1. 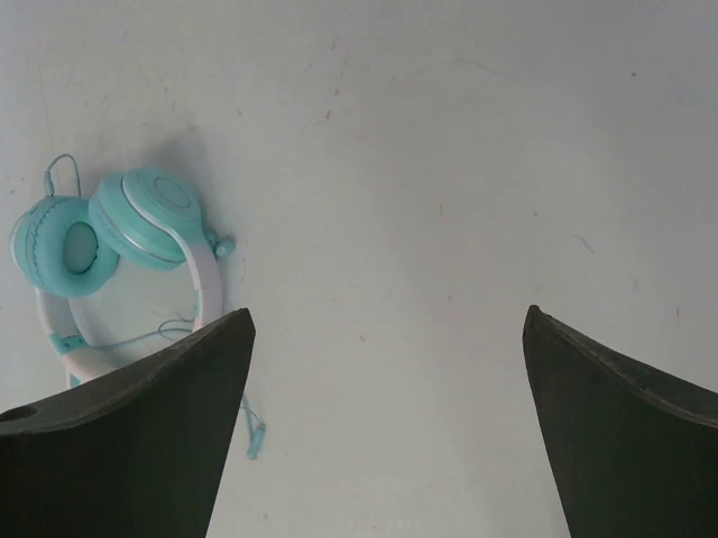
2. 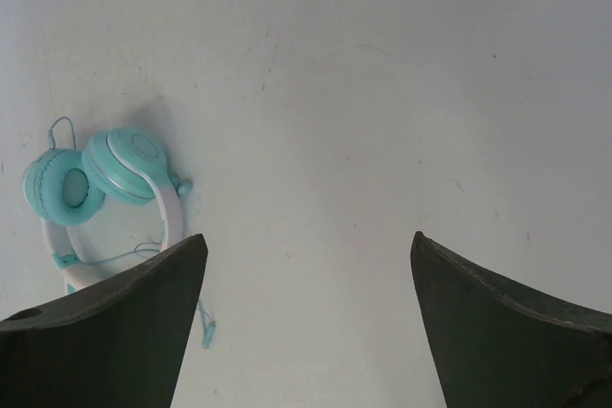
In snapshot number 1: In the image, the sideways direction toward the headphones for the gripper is left.
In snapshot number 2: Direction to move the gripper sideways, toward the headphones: left.
